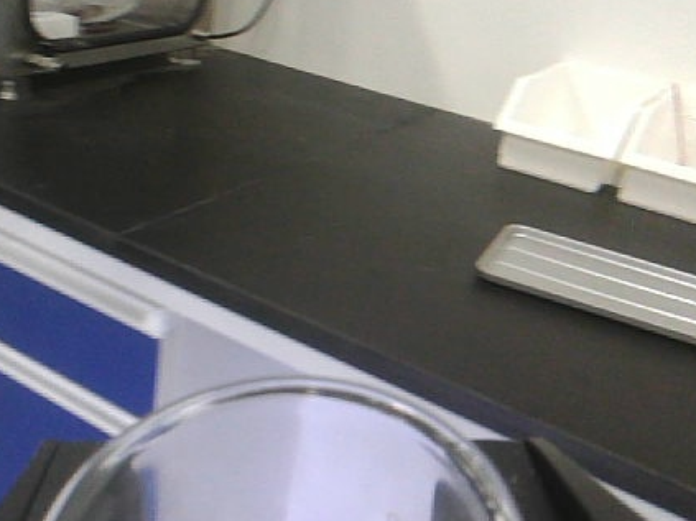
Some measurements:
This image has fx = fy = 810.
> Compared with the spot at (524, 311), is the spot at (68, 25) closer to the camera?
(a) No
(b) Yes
(a) No
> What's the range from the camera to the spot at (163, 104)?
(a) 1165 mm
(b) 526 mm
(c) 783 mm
(a) 1165 mm
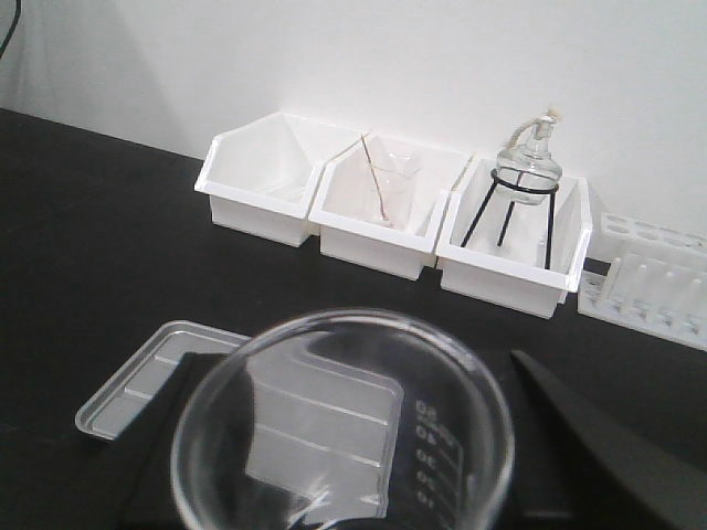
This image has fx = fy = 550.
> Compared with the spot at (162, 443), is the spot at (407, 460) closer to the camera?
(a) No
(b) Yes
(a) No
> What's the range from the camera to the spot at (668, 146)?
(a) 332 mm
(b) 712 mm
(b) 712 mm
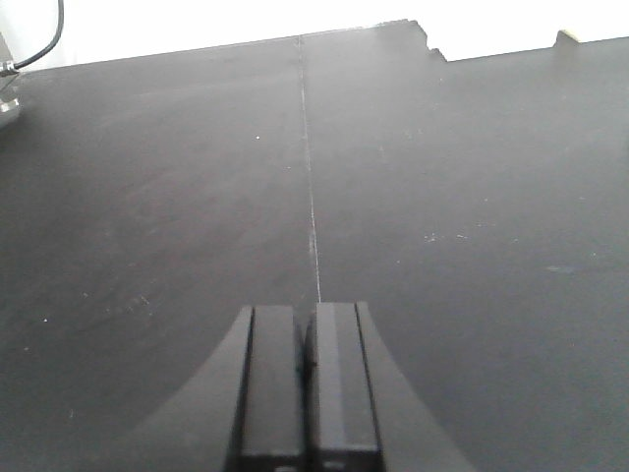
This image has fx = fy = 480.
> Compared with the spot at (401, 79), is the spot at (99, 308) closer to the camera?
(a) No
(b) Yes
(b) Yes
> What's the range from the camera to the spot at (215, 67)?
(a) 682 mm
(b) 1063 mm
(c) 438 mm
(a) 682 mm
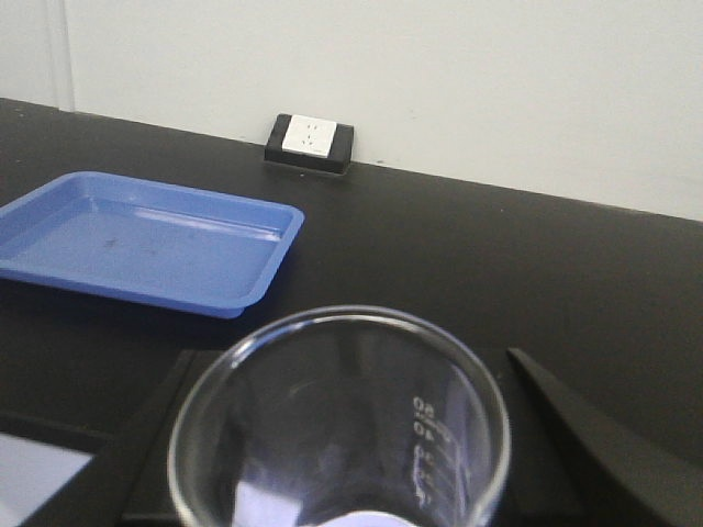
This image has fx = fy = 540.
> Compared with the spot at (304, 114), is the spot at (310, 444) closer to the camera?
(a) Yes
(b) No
(a) Yes
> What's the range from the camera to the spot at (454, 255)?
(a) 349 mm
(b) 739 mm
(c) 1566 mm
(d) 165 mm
(b) 739 mm
